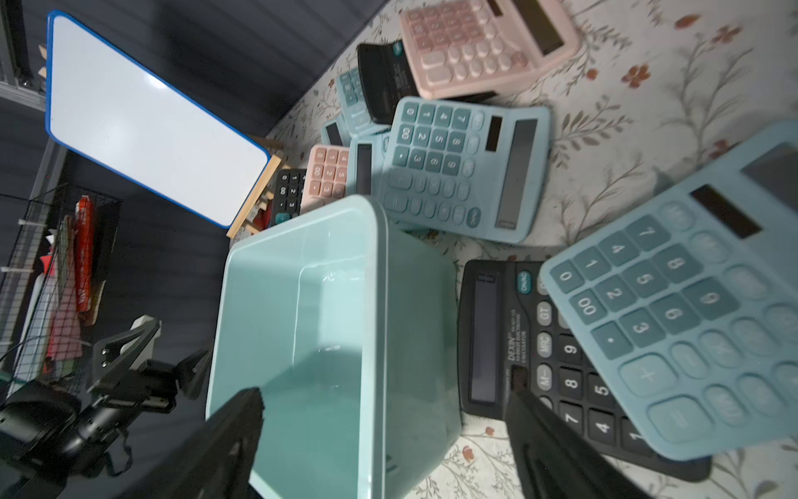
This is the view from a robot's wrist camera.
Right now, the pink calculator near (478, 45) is 30 centimeters from the gripper tips.
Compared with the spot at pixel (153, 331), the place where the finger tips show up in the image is lower.
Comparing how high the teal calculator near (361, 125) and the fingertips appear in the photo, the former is higher.
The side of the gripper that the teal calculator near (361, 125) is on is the left.
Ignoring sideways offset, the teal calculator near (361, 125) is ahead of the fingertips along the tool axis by 31 centimeters.
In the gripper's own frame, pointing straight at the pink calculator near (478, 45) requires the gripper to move up.
